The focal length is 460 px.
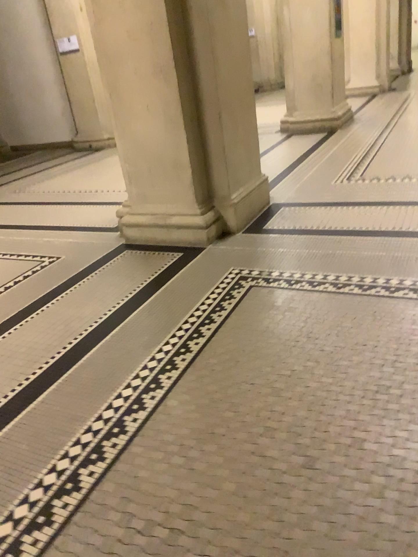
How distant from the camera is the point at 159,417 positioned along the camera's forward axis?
168 centimetres

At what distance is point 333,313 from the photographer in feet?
7.03

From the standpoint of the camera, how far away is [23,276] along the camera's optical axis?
3176mm

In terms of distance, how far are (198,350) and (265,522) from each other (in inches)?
34.8

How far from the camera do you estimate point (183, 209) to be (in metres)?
3.22

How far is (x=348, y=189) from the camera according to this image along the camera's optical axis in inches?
152

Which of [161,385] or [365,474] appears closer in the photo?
[365,474]

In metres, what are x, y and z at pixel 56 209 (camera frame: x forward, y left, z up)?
(4.80, 1.57, 0.66)

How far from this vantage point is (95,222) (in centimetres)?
417

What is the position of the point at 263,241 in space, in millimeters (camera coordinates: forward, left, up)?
(3121, -373, 208)

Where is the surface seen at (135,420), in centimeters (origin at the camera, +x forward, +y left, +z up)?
(169, 27, -54)

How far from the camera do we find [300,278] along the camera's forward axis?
249 cm

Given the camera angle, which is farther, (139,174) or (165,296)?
(139,174)

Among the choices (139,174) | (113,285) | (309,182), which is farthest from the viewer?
(309,182)

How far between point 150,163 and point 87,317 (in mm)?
1262

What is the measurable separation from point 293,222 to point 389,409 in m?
2.00

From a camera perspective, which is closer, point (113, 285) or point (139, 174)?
point (113, 285)

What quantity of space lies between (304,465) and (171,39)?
2547 millimetres

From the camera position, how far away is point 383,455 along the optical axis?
4.53 ft

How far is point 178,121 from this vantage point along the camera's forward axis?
9.75 feet

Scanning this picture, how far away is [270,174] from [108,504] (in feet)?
12.9

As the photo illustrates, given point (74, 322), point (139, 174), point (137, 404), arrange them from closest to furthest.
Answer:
point (137, 404) < point (74, 322) < point (139, 174)

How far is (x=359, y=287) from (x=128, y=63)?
199 centimetres
